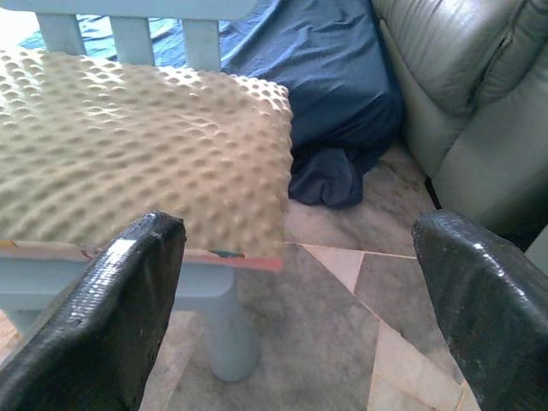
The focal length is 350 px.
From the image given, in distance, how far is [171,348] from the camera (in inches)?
25.07

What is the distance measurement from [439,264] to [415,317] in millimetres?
709

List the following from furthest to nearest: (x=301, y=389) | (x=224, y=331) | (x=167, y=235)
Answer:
(x=301, y=389) → (x=224, y=331) → (x=167, y=235)

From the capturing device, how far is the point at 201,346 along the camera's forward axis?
642 millimetres

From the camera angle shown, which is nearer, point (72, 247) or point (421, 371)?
point (72, 247)

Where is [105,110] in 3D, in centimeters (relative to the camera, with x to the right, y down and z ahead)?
(-18.4, -10.1, 38.1)

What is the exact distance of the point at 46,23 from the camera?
0.447m

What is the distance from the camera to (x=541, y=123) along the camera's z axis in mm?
526

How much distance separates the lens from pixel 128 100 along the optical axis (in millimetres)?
396

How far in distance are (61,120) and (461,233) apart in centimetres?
40.5

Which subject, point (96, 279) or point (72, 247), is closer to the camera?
point (96, 279)

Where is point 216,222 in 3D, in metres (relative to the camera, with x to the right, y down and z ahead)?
(-0.053, 0.018, 0.323)

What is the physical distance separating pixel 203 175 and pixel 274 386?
0.448m

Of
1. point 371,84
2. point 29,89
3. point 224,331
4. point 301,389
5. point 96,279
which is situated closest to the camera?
point 96,279

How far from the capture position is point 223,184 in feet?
1.091

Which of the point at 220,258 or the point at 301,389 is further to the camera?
the point at 301,389

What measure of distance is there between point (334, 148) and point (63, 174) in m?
0.652

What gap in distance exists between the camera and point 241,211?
1.070ft

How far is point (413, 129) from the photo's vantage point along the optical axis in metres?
0.846

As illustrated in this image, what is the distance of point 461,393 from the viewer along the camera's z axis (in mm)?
620

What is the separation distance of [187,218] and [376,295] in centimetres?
54.2

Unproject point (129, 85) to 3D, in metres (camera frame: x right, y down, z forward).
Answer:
(-0.171, -0.140, 0.412)

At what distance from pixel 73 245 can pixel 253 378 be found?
0.425 meters
